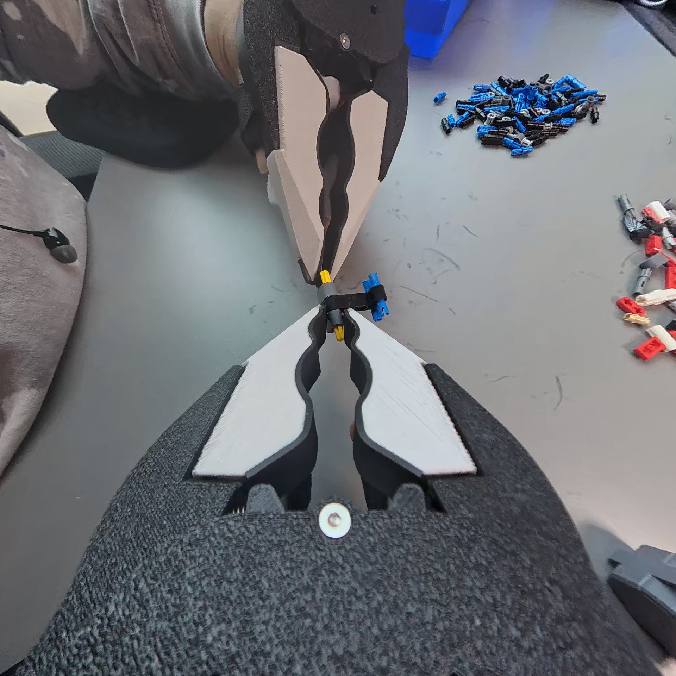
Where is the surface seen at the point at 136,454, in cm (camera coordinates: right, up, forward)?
(-11.3, -6.5, 15.9)

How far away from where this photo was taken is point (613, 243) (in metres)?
0.209

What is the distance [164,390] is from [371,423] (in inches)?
5.95

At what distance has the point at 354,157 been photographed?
0.492ft

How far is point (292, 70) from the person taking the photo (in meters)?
0.127

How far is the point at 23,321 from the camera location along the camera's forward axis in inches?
6.19

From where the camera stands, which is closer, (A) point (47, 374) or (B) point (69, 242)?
(A) point (47, 374)

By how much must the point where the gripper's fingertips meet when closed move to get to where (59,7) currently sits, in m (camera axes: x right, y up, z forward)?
(-0.209, 0.233, 0.060)

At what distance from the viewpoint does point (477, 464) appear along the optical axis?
2.57 inches

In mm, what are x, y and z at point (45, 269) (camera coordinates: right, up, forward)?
(-180, 42, 175)

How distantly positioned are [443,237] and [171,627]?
234 mm

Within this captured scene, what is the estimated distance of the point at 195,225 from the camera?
0.223 m

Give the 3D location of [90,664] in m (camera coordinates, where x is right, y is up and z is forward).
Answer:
(-0.032, -0.043, 0.037)

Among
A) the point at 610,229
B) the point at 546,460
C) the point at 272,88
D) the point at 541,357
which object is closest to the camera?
the point at 272,88

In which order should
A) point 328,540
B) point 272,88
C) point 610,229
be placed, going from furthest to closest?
point 610,229, point 272,88, point 328,540

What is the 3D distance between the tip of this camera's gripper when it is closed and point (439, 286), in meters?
0.088

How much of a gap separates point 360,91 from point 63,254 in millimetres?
206

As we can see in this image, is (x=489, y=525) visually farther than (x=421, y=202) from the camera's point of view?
No

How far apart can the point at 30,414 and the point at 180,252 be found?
0.131 metres

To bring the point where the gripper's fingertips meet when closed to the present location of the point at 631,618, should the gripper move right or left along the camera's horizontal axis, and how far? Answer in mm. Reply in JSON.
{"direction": "right", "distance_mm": 133}

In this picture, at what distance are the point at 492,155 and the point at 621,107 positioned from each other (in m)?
0.148

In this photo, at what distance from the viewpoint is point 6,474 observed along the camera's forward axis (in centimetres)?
15.5

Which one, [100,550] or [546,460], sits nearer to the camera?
[100,550]

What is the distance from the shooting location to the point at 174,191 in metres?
0.238

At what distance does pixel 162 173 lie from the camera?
246 mm

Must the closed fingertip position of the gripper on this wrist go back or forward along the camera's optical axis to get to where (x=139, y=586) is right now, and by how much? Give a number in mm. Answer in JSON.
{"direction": "back", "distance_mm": 109}

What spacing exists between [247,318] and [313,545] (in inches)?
6.33
